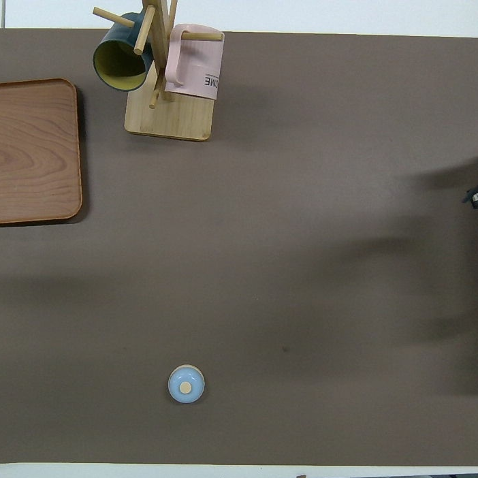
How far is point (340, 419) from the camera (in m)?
0.822
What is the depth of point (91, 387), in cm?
83.2
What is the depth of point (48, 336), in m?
0.840
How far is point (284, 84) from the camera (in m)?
0.880
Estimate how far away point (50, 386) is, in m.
0.829
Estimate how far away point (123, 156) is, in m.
0.872
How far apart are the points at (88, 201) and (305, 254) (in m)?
0.410
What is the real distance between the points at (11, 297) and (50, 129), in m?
0.316
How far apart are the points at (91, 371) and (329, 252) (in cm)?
48.3
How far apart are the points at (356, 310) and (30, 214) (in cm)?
61.9
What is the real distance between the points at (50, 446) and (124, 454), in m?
0.130
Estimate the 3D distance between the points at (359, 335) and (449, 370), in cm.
17.3
